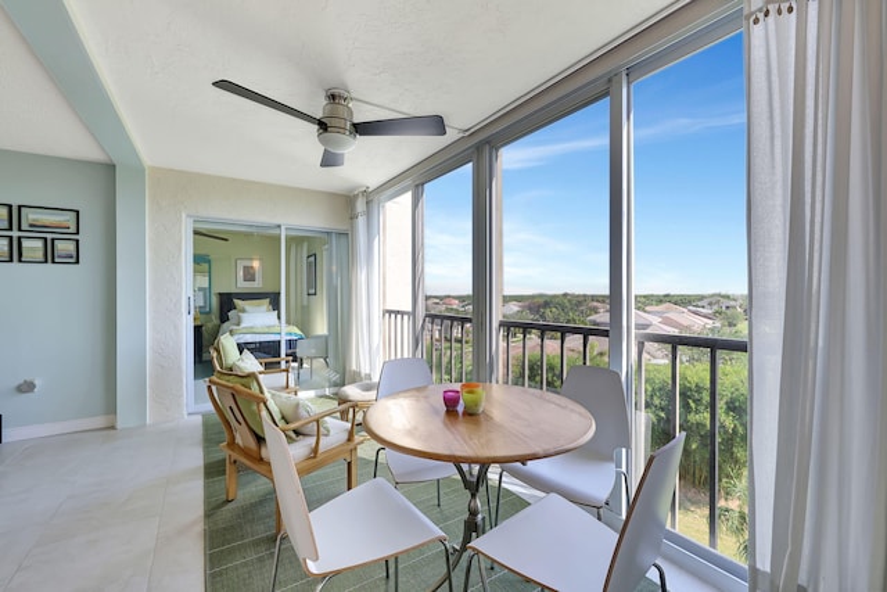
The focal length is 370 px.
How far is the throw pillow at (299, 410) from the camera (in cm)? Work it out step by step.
Edges: (269, 391), (330, 433)
Real span ≈ 42.0 cm
Apparent span = √((330 − 269)² + (433 − 391)²) = 74 px
Depth = focal length × real span ÷ apparent span = 370 × 42.0 ÷ 74 = 210.0 cm
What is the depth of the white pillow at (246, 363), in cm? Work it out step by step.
Edges: (232, 366), (263, 367)
Real span ≈ 26.0 cm
Apparent span = √((263 − 232)² + (367 − 366)²) = 31 px
Depth = focal length × real span ÷ apparent span = 370 × 26.0 ÷ 31 = 310.3 cm
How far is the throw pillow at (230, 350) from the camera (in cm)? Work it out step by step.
Edges: (221, 335), (231, 367)
Real span ≈ 28.2 cm
Apparent span = √((231 − 221)² + (367 − 335)²) = 34 px
Depth = focal length × real span ÷ apparent span = 370 × 28.2 ÷ 34 = 306.9 cm
